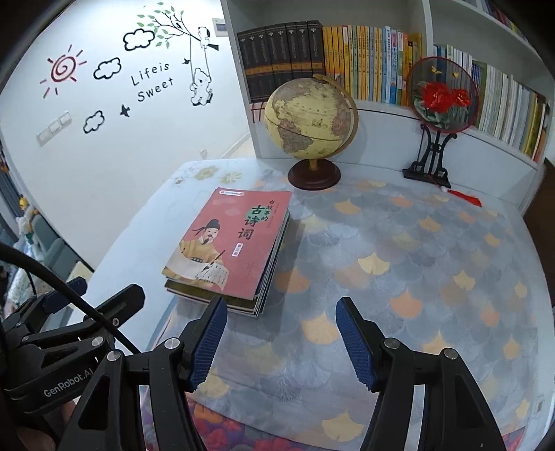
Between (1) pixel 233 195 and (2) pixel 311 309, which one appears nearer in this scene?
(2) pixel 311 309

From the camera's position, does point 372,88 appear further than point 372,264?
Yes

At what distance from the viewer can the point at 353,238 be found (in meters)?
0.378

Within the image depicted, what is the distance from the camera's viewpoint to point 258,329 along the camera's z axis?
296 millimetres

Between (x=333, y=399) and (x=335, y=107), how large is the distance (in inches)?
18.69

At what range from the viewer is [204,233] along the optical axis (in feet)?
1.161

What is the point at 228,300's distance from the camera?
0.942 feet

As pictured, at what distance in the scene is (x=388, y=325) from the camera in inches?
10.61

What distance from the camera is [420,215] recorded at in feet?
1.304

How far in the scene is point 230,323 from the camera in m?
0.307

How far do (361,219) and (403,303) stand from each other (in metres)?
0.189

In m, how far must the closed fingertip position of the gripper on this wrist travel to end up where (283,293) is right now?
0.203

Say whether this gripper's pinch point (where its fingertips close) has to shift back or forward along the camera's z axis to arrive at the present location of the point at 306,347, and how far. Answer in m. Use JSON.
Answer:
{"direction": "forward", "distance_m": 0.142}

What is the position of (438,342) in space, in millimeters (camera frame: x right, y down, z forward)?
(239, 146, 232)

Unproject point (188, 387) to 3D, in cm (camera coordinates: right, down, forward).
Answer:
(-3.4, 5.1, 6.0)

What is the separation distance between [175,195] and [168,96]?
137.9 centimetres

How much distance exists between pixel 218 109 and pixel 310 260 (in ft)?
7.353

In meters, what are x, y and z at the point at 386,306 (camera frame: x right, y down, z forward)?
(0.161, 0.092, 0.288)

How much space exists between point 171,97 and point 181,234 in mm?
1589

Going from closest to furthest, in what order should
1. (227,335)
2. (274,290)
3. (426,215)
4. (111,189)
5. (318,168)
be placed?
(227,335)
(274,290)
(426,215)
(318,168)
(111,189)

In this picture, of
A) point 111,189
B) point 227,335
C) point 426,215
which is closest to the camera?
point 227,335

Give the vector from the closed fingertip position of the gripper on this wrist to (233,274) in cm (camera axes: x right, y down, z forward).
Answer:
(-6.7, 0.4, 16.6)

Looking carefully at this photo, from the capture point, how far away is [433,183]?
0.468m

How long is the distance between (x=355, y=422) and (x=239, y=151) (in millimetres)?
2625

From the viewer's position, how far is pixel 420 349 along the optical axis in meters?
0.235

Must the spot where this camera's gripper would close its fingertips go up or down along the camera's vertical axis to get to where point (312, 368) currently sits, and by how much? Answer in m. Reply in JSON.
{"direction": "down", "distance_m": 0.128}

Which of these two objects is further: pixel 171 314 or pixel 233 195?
pixel 233 195
